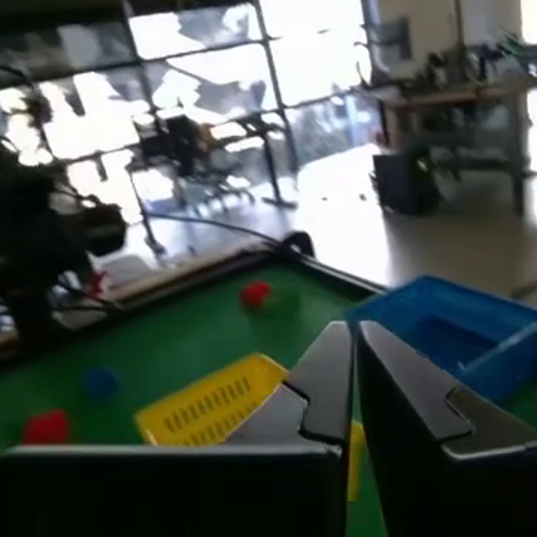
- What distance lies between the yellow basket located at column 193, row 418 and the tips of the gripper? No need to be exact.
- 30 cm
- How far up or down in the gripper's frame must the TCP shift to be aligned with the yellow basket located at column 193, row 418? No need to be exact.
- 18 cm down
